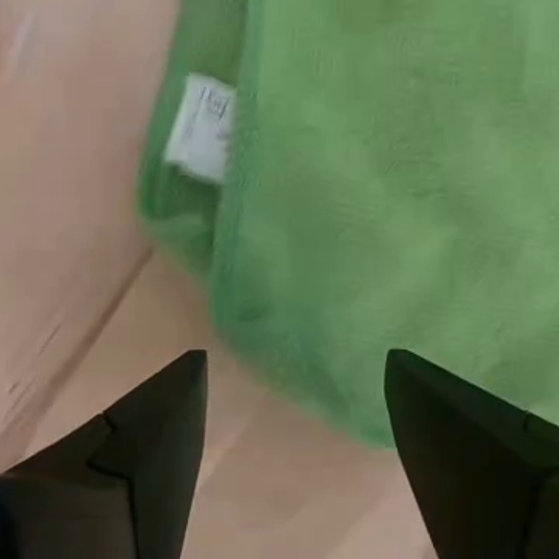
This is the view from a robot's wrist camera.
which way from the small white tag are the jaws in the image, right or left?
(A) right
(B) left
A
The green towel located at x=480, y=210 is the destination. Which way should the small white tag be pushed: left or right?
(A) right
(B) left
A
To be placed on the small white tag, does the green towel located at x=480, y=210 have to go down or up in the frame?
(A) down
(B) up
B
